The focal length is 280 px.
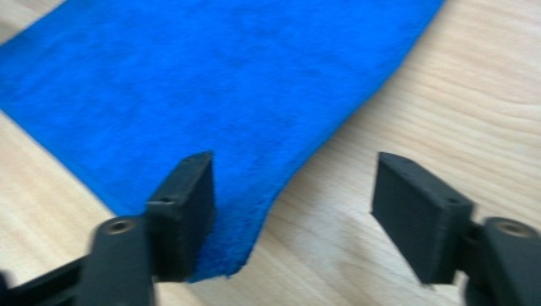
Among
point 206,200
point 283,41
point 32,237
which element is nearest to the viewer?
point 206,200

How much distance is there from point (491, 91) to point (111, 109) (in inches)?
9.35

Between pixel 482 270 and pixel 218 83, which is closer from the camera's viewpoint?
pixel 482 270

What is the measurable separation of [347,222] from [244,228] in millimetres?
55

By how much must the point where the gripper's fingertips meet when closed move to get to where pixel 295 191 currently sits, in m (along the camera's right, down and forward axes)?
(0.005, 0.014, 0.036)

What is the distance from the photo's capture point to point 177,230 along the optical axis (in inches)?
2.66

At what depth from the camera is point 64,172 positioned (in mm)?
171

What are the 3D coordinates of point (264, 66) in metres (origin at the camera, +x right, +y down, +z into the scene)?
(-0.003, -0.058, 0.186)

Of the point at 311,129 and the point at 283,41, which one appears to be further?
the point at 283,41

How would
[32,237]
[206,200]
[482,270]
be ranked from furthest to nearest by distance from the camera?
[32,237], [206,200], [482,270]

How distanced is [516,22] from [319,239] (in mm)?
193

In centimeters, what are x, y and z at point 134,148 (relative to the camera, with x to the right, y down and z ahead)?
(-8.3, -0.3, 17.0)

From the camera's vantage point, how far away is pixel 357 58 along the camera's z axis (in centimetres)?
17.9

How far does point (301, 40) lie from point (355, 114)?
0.07 metres

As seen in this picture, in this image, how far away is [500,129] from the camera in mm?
149

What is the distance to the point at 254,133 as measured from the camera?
16.3cm

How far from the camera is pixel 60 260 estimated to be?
146 mm

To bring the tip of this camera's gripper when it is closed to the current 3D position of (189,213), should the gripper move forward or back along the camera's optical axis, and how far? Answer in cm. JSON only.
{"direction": "back", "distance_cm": 4.0}

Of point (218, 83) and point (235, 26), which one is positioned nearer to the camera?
point (218, 83)

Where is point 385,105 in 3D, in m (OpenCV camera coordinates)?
(0.069, -0.028, 0.165)

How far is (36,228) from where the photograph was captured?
6.13 inches

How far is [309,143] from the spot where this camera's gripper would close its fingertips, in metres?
0.05

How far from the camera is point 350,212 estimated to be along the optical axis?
0.14m

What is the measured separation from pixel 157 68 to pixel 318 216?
5.96 inches

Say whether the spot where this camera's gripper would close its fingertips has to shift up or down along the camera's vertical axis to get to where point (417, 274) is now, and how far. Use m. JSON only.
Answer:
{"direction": "down", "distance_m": 0.026}

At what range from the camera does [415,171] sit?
81 mm

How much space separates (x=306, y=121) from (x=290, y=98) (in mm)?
20
